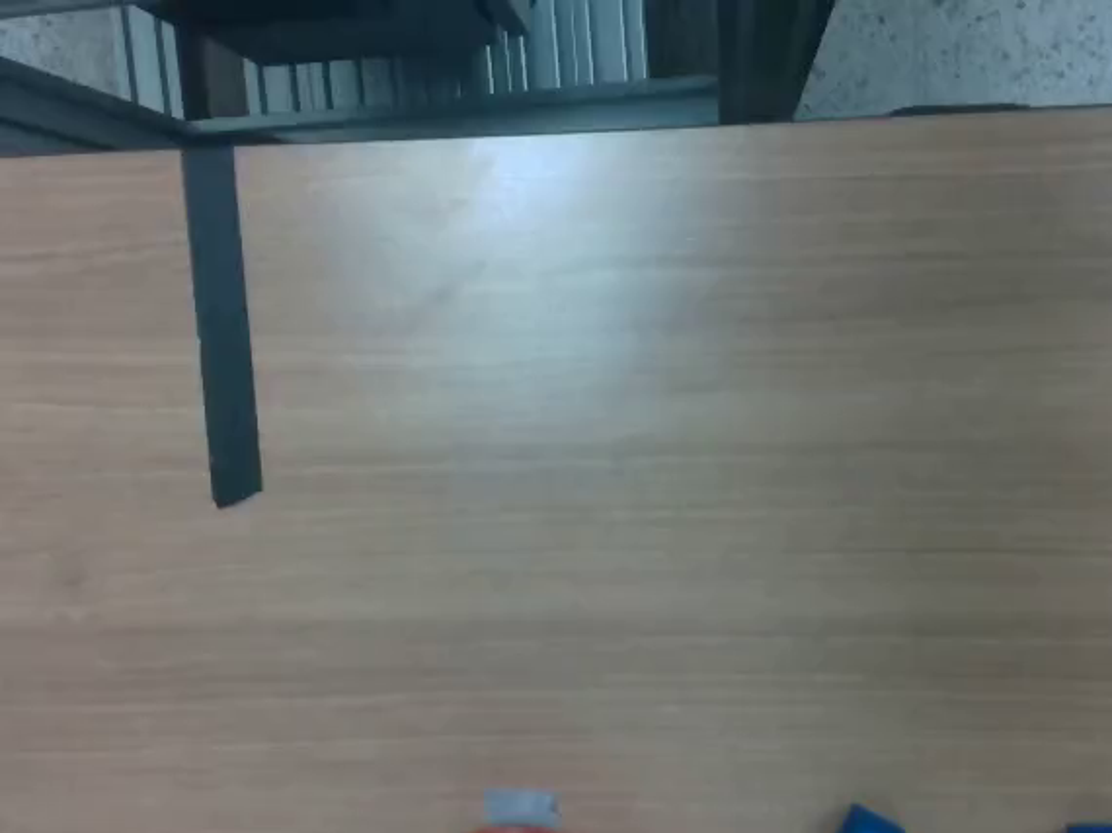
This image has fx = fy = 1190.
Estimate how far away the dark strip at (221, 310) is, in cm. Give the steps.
True size ≈ 15.5 cm
Endpoints: (207, 149), (239, 503)
Size in pixels = √((239 − 207)² + (503 − 149)²) = 355 px
Depth = focal length × true size ÷ size in pixels = 1190 × 15.5 ÷ 355 = 52.0 cm
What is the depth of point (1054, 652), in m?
0.517
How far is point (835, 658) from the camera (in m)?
0.525
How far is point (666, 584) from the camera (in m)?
0.527
